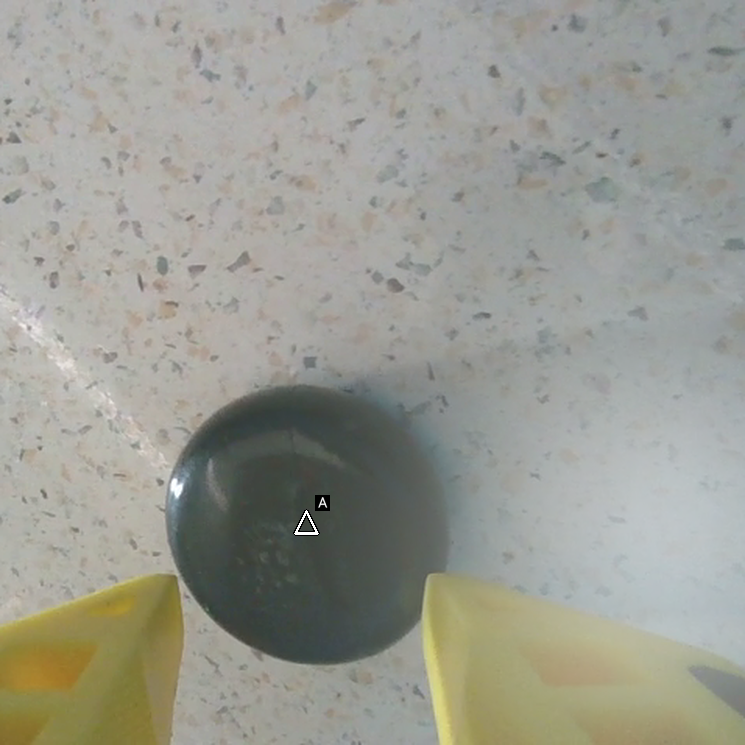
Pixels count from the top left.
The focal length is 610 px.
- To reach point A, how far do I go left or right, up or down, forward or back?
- 0.001m to the right, 0.011m up and 0.006m forward
